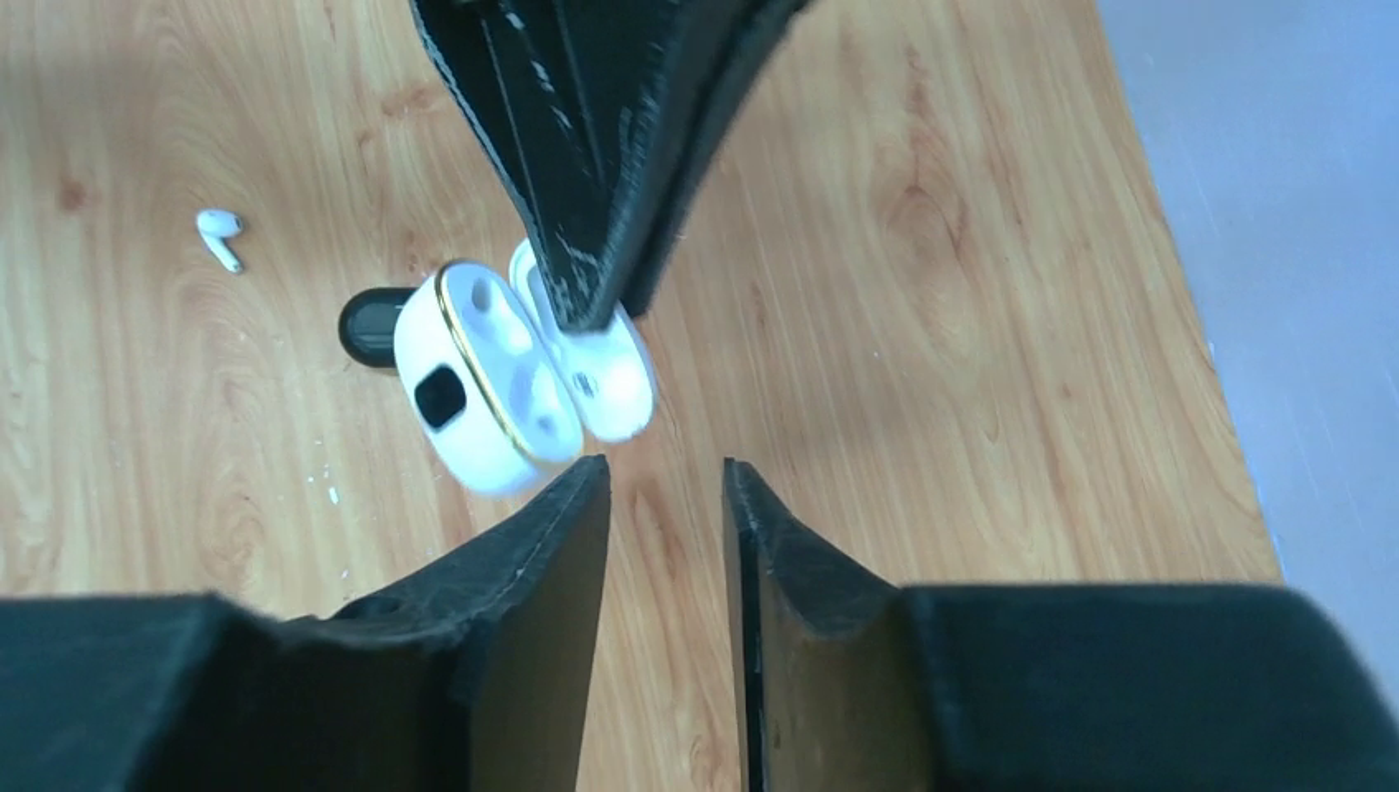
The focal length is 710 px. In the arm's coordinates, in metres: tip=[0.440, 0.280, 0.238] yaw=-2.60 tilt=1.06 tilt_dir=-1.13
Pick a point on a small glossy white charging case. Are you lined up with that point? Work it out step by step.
Small glossy white charging case: at (517, 386)
Where the gripper would land if it went straight down: (610, 501)
Offset right in the picture: about -0.030 m
Offset up in the picture: about 0.019 m
Picture right, in the arm's axes = (cos(yaw), sin(yaw)) = (cos(-2.60), sin(-2.60)) = (-0.857, -0.516)
Picture up, in the arm's axes = (-sin(yaw), cos(yaw)) = (0.516, -0.857)
Move = offset right * picture right + offset up * picture up = -0.030 * (-0.857, -0.516) + 0.019 * (0.516, -0.857) = (0.036, -0.001) m
New position = tip + move = (0.440, 0.280) + (0.036, -0.001) = (0.476, 0.279) m
Distance to move = sqrt(0.036^2 + (-0.001)^2) = 0.036 m
Lined up (within 0.02 m)? 0.036 >= 0.02, so no
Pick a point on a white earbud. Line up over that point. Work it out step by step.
White earbud: at (220, 223)
Where the gripper would land if it went straight down: (610, 501)
Offset right in the picture: about -0.193 m
Offset up in the picture: about 0.136 m
Picture right, in the arm's axes = (cos(yaw), sin(yaw)) = (cos(-2.60), sin(-2.60)) = (-0.857, -0.516)
Picture up, in the arm's axes = (-sin(yaw), cos(yaw)) = (0.516, -0.857)
Move = offset right * picture right + offset up * picture up = -0.193 * (-0.857, -0.516) + 0.136 * (0.516, -0.857) = (0.236, -0.017) m
New position = tip + move = (0.440, 0.280) + (0.236, -0.017) = (0.676, 0.263) m
Distance to move = sqrt(0.236^2 + (-0.017)^2) = 0.237 m
Lined up already (within 0.02 m)? 0.237 >= 0.02, so no
